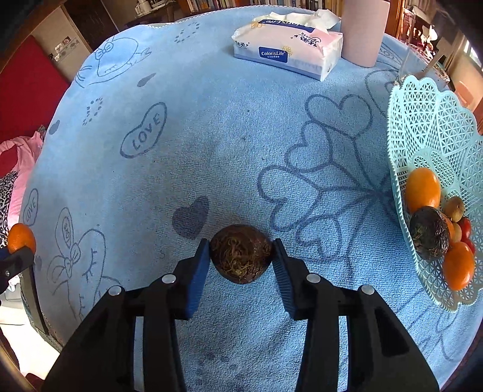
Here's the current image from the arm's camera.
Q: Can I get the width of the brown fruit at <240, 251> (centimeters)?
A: 4.0
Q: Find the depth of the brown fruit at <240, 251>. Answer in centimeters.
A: 10.8
